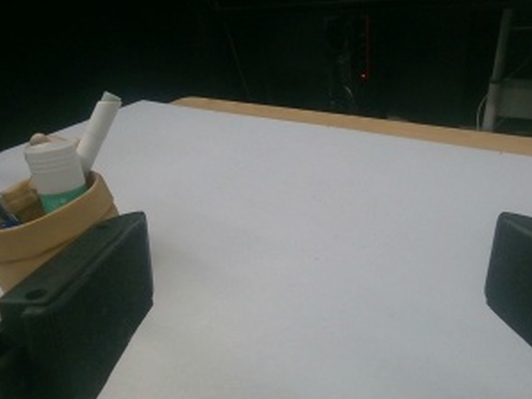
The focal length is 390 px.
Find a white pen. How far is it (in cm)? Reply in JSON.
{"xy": [107, 107], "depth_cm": 23.7}
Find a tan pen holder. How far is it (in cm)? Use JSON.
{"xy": [15, 248], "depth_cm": 20.3}
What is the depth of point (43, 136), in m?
0.234
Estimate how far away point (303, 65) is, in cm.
161.9
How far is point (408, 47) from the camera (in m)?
1.862
